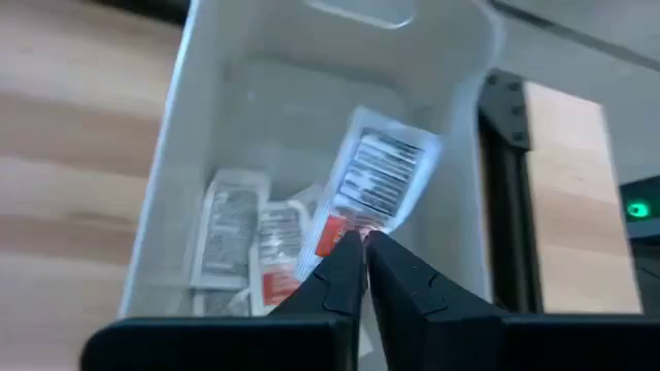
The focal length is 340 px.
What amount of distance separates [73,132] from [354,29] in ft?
0.53

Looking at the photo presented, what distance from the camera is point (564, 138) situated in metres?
0.27

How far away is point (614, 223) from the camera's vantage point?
0.26 m

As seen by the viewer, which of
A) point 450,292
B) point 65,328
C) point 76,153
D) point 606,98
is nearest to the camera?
point 450,292

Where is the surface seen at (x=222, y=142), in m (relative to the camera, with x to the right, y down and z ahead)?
(-0.065, -0.024, 0.189)

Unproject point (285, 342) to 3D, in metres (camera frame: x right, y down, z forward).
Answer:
(-0.005, 0.017, 0.035)

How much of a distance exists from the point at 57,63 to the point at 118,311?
0.14m

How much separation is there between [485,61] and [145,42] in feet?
0.65

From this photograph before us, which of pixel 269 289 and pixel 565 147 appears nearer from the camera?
pixel 269 289

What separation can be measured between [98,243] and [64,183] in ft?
0.12

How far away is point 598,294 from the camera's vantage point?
0.772ft

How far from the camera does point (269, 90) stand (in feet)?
0.68

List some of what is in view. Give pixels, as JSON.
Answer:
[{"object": "white red-marked packet", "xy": [373, 186]}]

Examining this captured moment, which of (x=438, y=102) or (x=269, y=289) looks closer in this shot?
(x=269, y=289)

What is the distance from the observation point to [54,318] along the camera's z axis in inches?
5.78

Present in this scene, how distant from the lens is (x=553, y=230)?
24.0cm

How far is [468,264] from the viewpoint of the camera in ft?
0.55

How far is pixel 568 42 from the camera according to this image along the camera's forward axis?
1.76m
